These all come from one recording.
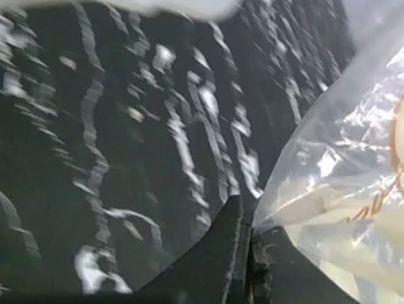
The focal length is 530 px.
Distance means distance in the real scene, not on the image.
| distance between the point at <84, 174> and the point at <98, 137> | 2.3 cm |
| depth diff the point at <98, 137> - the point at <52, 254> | 4.0 cm |
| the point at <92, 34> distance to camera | 28.6 cm |
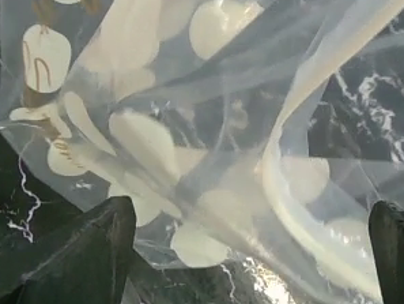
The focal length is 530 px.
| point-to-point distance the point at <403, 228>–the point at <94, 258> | 6.9 cm |
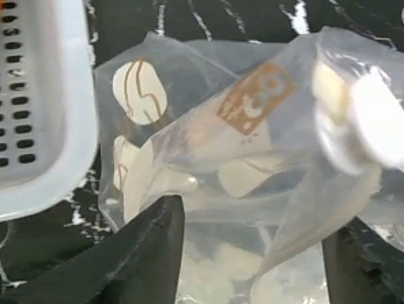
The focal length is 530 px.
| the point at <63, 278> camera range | 9.1 cm |
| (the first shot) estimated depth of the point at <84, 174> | 25.9 cm |
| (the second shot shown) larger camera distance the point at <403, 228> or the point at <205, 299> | The point at <205, 299> |
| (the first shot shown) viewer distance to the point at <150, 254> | 28.2 cm |
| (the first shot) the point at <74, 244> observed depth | 24.3 cm |
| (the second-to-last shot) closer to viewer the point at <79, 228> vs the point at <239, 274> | The point at <79, 228> |
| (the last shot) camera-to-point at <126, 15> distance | 37.3 cm |
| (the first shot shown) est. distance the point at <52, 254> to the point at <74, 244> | 1.3 cm |
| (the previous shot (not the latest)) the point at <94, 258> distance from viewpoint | 11.9 cm |
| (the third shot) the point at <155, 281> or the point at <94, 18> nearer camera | The point at <155, 281> |
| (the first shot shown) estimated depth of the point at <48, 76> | 25.5 cm |
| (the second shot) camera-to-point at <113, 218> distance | 13.3 cm |
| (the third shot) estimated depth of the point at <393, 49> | 38.1 cm |
